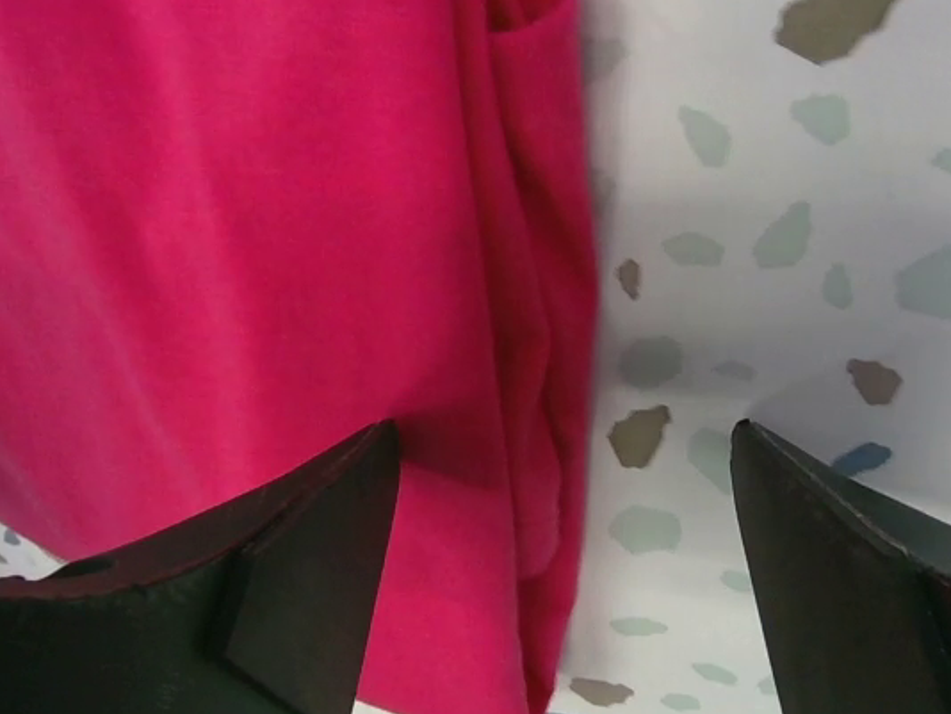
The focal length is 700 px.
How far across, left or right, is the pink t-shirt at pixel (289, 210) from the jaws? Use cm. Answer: 5 centimetres to the left.
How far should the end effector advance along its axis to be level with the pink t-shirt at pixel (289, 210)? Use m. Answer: 0.03 metres.
